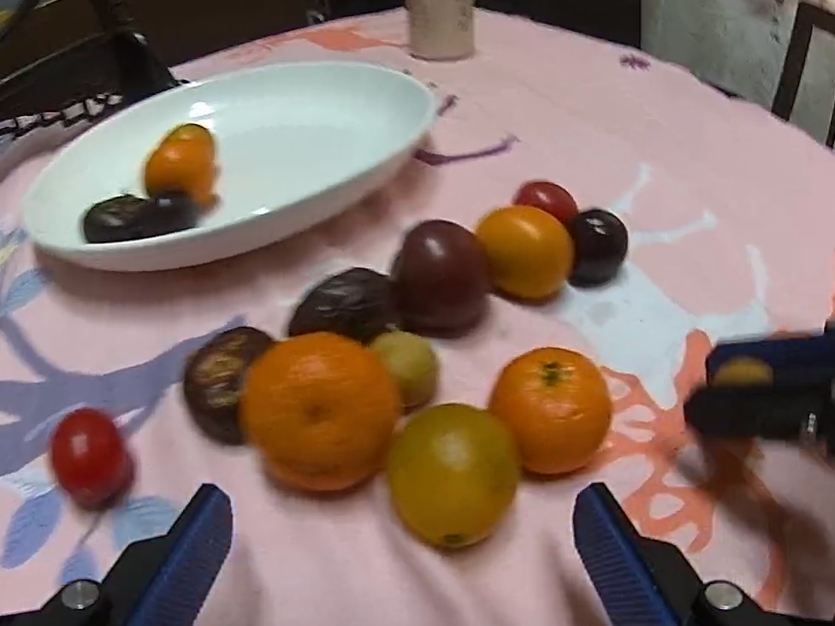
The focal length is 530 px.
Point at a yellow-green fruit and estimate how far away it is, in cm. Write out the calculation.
Pixel: (453, 474)
Edges: (409, 531), (495, 416)
Size in pixels = √((495 − 409)² + (531 − 416)²) = 144 px
Physical size ≈ 3.7 cm
Distance = focal length × physical size / size in pixels = 530 × 3.7 / 144 = 13.6 cm
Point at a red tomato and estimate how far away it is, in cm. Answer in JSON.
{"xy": [86, 451], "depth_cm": 14.4}
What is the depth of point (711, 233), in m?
0.235
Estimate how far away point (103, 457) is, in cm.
14.7
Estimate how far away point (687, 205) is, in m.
0.253
